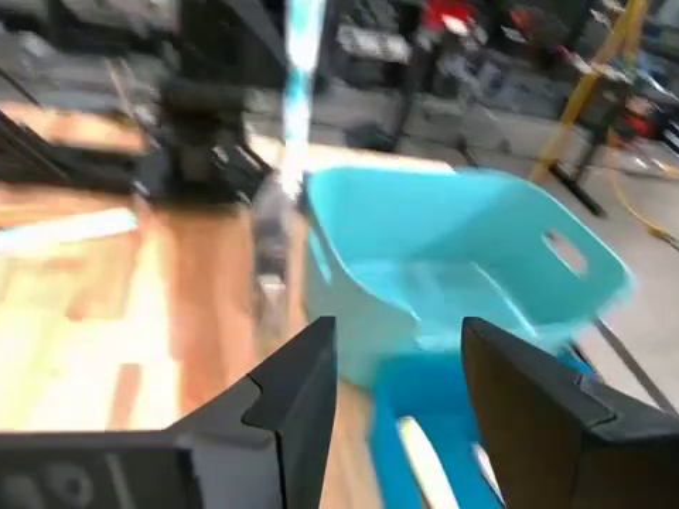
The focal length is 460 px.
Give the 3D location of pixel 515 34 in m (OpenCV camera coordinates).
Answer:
(0.766, -0.956, 1.939)

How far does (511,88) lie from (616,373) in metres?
2.243

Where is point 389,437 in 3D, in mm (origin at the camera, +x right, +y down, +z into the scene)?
(33, 120, 299)

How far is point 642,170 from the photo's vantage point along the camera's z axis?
374.0 centimetres

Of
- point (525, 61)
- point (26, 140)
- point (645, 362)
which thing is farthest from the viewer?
point (525, 61)

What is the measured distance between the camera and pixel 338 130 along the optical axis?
9.340 ft

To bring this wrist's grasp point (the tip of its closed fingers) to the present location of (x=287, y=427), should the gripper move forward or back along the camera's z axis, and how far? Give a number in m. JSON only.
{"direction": "back", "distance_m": 0.047}

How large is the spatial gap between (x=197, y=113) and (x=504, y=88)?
3231 mm

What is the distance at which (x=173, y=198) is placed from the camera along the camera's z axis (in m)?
0.506

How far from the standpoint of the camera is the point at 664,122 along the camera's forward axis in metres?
4.138

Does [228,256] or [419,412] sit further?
[228,256]

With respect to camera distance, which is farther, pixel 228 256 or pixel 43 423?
pixel 228 256

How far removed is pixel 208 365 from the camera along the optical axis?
1.201 ft

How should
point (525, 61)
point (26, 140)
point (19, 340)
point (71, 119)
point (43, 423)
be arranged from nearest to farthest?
point (43, 423), point (19, 340), point (26, 140), point (71, 119), point (525, 61)

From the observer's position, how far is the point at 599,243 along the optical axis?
422mm

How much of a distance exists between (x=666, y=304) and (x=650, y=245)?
62.1 centimetres

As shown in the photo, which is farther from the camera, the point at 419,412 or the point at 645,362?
the point at 645,362

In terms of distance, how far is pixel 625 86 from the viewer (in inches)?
92.40

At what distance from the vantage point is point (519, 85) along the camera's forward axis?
335.5cm

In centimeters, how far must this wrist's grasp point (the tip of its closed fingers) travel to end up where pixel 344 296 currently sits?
21.5

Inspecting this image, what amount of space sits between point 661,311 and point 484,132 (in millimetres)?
1849

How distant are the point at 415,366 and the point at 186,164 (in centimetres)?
32.9

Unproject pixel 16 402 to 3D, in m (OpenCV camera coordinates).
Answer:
(-0.213, 0.098, 0.310)

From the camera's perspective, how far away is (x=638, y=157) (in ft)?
12.586

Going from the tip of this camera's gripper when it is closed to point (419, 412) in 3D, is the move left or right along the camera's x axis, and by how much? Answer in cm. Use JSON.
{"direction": "right", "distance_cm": 4.9}

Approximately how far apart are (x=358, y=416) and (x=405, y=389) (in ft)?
0.145

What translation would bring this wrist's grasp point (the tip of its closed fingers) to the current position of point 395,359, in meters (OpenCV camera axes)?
(0.024, 0.057, 0.219)
